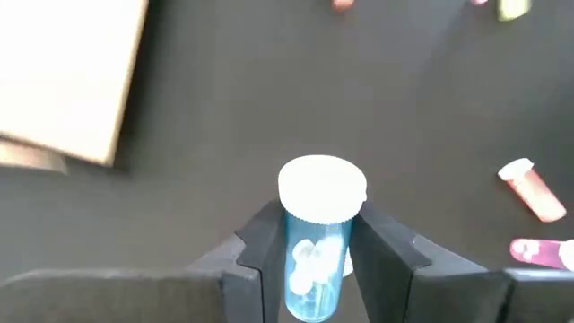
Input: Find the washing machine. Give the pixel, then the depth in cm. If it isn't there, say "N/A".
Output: N/A
